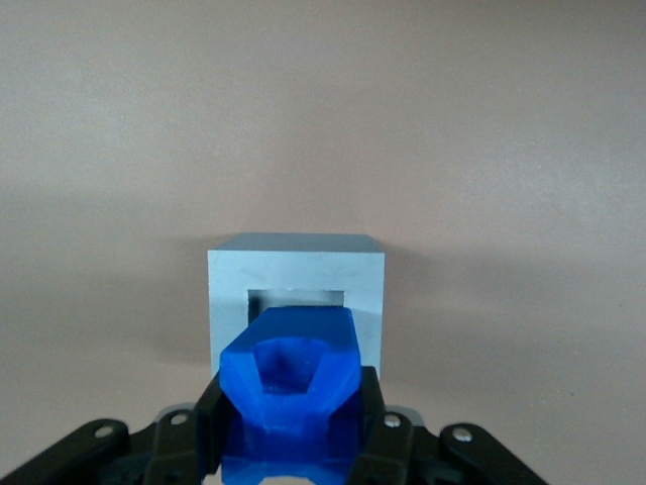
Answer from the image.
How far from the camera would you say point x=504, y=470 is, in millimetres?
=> 85
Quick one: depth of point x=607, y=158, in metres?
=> 0.274
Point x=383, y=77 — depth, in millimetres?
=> 261
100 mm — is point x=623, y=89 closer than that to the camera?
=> No.
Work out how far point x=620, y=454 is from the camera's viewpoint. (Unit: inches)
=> 12.0
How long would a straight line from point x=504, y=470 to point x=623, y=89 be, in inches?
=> 11.5
